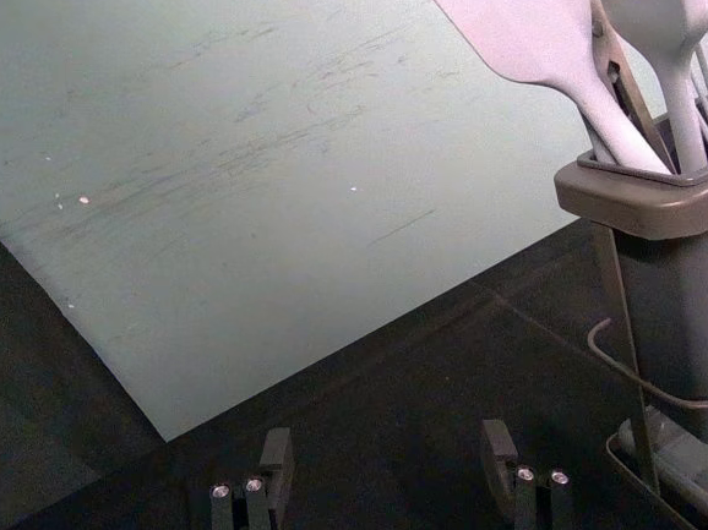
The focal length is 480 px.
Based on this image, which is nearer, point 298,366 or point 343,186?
point 343,186

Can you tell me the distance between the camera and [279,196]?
683 mm

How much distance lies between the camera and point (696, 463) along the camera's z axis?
352 millimetres

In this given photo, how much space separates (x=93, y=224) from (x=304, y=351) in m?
0.359

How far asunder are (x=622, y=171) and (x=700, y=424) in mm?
166

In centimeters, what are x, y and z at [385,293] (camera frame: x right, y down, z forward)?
(5.2, 4.6, 79.5)

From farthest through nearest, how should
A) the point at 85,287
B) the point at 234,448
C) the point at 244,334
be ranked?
the point at 244,334 → the point at 85,287 → the point at 234,448

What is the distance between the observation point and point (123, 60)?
567mm

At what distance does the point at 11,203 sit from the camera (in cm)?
58.7

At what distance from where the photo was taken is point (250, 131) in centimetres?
64.1

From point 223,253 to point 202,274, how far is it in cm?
4.2

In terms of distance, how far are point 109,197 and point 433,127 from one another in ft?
1.502

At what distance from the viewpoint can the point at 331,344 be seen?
79.9 cm

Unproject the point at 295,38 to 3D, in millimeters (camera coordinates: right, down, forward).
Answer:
(-75, -293, 616)

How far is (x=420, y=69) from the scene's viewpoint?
68.1 centimetres

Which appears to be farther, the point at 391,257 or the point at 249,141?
the point at 391,257

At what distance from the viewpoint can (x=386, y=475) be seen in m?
0.423

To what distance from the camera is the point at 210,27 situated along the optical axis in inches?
22.92

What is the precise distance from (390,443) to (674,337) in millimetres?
266

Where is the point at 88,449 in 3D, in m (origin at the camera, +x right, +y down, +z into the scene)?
(-0.349, 0.243, 0.647)

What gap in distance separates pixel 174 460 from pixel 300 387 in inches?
5.74

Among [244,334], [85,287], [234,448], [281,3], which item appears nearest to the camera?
[234,448]

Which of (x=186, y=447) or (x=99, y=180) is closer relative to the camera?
(x=186, y=447)
